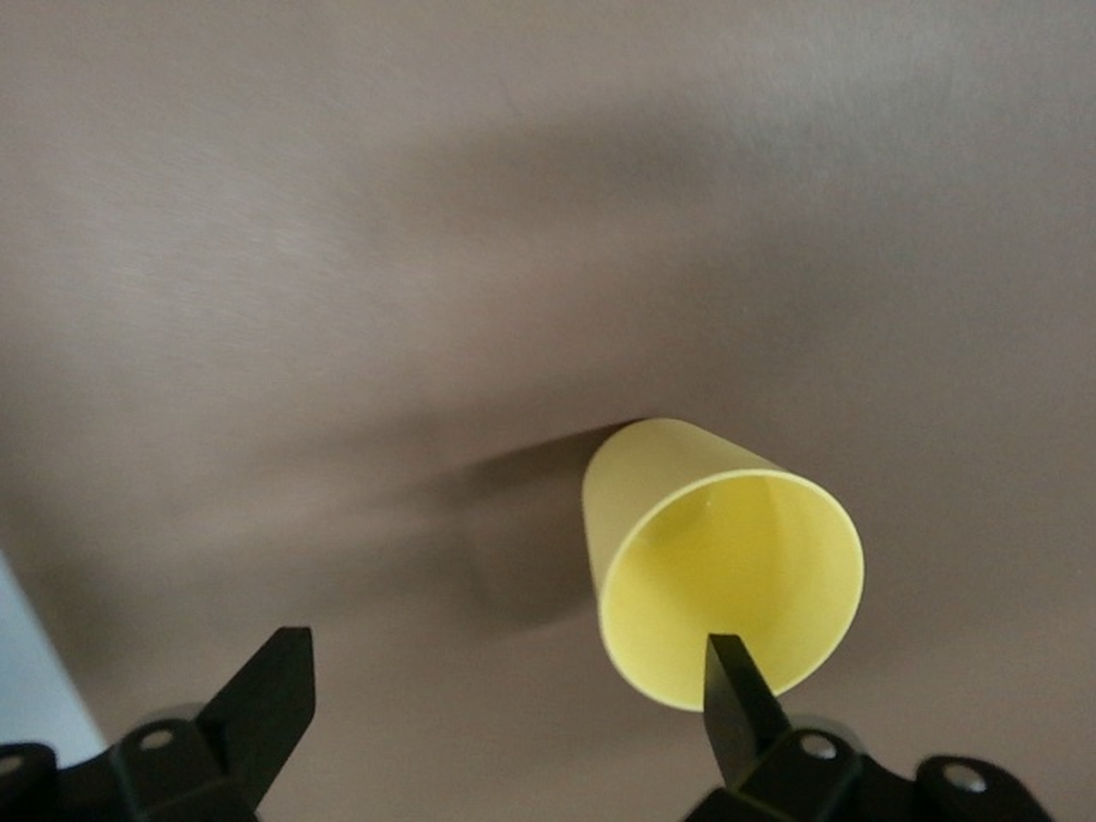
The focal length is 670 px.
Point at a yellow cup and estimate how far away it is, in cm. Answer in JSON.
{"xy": [709, 540], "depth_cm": 25.4}
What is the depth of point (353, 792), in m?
0.281
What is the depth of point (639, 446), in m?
0.225
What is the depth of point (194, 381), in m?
0.224
